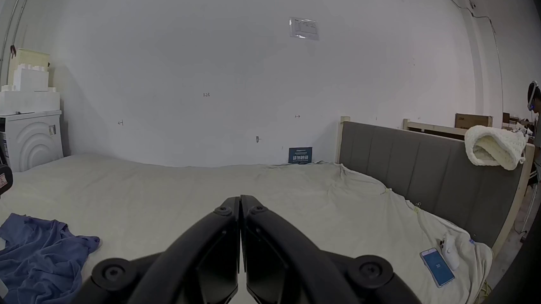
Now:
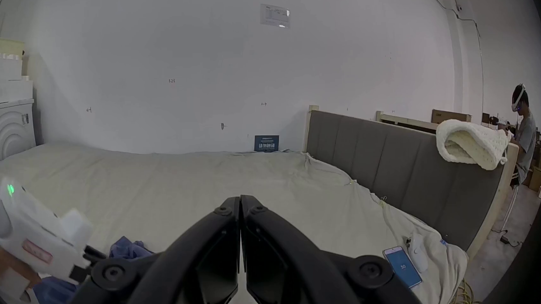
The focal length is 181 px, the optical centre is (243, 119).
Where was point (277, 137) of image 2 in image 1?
[310, 149]
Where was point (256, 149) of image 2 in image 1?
[290, 161]
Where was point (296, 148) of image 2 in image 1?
[329, 159]
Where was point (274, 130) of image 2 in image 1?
[308, 142]
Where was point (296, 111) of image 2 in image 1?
[328, 122]
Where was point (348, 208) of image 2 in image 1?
[386, 215]
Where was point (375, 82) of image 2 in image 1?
[401, 90]
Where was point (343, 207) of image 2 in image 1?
[381, 215]
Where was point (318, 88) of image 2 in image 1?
[348, 98]
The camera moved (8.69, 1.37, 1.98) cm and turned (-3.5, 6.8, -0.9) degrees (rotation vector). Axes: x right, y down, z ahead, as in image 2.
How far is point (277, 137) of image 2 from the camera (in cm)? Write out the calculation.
Same point in image 1: (310, 149)
Lens distortion: small
With the camera's turn undone = (310, 149) rotated by (3.5, -6.8, 0.9) degrees = (286, 138)
Parallax in x = 286 - 277 = 9 px, too small to triangulate
Depth by eye ≈ 126.6 cm
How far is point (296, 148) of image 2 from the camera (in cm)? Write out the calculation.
Same point in image 1: (329, 159)
Lens distortion: too large to triangulate
Depth by eye ≈ 130.7 cm
